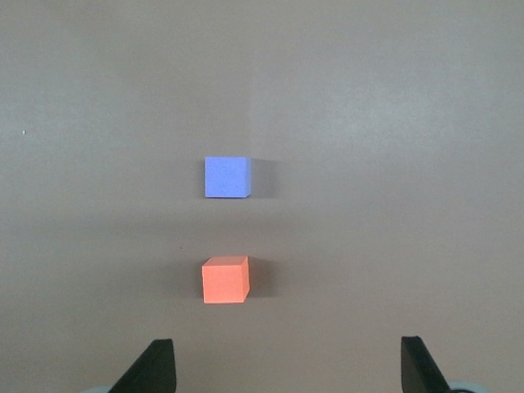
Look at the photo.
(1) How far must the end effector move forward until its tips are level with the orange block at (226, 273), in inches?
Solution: 16.5
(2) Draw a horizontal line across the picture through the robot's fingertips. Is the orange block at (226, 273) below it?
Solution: no
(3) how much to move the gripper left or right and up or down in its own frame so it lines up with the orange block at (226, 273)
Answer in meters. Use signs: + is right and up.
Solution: -0.119, -0.094
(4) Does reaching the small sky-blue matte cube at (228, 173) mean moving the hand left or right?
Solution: left
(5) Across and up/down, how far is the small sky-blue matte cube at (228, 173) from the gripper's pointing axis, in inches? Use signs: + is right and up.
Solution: -4.4, 2.3
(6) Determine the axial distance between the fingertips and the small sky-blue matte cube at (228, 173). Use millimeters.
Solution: 415
